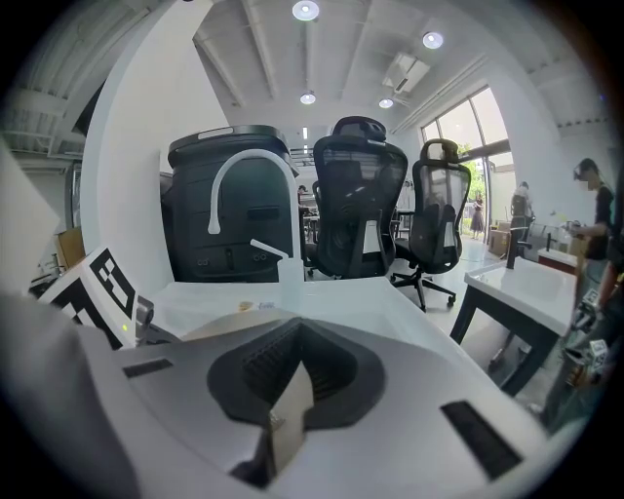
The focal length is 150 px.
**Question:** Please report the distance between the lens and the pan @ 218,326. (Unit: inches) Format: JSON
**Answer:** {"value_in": 10}

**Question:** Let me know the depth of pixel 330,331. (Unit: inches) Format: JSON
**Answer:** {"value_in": 3}

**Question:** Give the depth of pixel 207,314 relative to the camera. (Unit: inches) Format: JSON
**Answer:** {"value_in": 12}

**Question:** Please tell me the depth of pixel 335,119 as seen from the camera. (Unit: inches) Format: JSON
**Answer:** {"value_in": 162}

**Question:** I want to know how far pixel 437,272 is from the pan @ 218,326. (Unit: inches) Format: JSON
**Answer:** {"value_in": 47}

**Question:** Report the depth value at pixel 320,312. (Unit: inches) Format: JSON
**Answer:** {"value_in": 12}

